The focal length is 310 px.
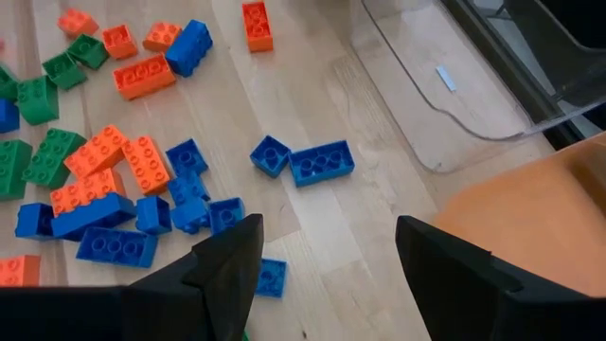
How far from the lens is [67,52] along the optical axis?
0.375m

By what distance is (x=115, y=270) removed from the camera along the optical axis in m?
0.305

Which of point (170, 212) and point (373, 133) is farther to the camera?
point (373, 133)

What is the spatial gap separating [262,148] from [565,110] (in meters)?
0.334

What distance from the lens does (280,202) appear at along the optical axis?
32.8 cm

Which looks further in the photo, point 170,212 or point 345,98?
point 345,98

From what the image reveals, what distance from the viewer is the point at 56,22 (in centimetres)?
42.2

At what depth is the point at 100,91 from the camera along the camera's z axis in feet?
1.248

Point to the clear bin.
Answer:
(454, 86)

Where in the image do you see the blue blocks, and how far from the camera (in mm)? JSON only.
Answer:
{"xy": [308, 161], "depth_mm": 325}

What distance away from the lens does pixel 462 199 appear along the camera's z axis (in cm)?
32.4

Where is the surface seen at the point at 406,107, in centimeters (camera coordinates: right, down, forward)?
(12.2, -7.8, 36.9)

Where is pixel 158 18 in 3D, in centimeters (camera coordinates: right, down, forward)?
(-20.2, -21.3, 42.2)

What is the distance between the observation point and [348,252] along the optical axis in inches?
12.19

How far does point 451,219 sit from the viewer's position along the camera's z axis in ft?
1.042

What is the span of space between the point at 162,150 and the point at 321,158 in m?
0.182

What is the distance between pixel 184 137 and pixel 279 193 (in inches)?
5.18

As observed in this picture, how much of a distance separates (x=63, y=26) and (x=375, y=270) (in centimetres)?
48.2
